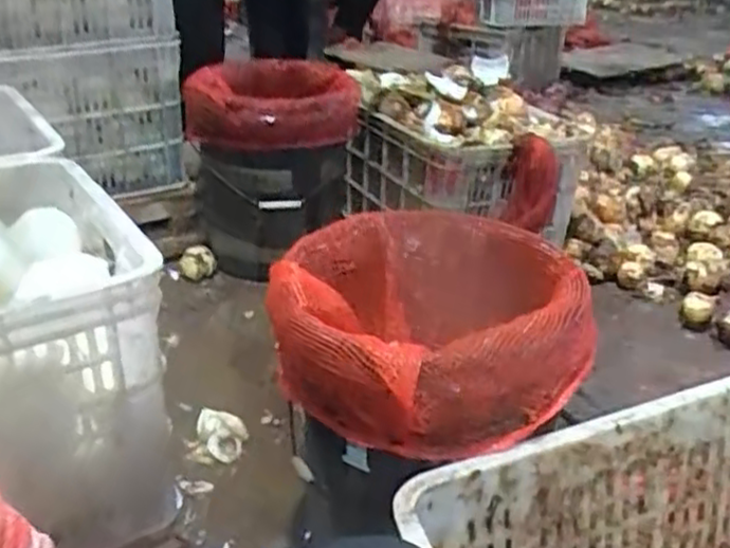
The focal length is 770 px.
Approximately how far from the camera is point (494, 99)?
1.57 metres

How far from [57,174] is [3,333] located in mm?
339

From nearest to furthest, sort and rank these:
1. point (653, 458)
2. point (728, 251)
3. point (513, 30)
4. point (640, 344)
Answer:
point (653, 458) < point (640, 344) < point (728, 251) < point (513, 30)

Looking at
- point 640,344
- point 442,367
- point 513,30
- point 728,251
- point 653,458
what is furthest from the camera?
point 513,30

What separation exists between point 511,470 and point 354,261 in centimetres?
28.3

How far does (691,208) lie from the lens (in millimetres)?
1753

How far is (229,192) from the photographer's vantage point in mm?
1473

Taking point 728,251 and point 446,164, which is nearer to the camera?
point 446,164

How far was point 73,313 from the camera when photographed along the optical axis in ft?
2.04

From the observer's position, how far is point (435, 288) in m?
0.85

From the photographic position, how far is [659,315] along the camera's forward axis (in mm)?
1445

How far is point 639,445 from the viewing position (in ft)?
2.35

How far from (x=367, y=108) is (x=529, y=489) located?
103.3cm

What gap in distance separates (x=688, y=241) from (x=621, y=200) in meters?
0.17

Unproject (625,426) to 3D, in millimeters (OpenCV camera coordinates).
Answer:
(237, 139, 703)

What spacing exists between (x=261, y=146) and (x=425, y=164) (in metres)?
0.31

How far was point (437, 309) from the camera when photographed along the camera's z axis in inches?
33.26

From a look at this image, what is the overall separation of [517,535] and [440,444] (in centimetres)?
12.1

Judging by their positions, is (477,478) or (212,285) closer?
(477,478)

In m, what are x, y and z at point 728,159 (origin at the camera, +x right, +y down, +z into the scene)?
(1.079, -0.341, 2.298)

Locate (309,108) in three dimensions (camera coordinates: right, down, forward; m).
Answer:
(-0.098, -0.293, 1.372)

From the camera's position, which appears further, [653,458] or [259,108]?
[259,108]

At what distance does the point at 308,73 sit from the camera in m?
1.54
